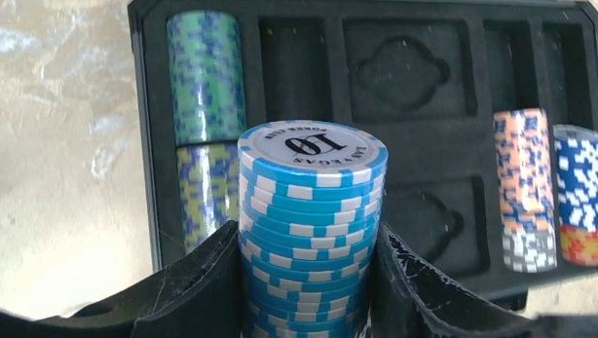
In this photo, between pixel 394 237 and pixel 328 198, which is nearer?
pixel 328 198

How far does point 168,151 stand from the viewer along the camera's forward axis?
23.3 centimetres

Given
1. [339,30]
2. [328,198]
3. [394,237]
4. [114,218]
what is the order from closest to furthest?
1. [328,198]
2. [394,237]
3. [339,30]
4. [114,218]

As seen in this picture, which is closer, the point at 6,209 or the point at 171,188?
the point at 171,188

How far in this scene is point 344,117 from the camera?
0.253 metres

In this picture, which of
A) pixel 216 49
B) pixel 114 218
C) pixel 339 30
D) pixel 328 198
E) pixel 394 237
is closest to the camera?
pixel 328 198

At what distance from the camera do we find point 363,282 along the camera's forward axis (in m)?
0.113

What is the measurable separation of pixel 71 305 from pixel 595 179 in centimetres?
35.9

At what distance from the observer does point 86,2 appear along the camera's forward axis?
0.890 feet

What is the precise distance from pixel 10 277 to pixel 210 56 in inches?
7.14

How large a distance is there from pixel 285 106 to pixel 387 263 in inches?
7.01

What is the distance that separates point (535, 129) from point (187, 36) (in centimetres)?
22.3

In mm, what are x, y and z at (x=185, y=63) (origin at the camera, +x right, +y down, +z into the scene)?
(-59, -55, 222)

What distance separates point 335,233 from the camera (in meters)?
0.101

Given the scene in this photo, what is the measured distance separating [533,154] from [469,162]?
0.041 meters

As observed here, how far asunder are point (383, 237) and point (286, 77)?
6.78 inches

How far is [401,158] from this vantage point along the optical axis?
0.263 meters

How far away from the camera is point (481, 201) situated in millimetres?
279

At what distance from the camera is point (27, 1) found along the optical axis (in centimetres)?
26.5

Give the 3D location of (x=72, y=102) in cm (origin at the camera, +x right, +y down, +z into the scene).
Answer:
(-14.1, -4.2, 27.0)

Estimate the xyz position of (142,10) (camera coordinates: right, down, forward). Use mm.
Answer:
(-84, -86, 230)

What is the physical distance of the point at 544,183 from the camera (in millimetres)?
267
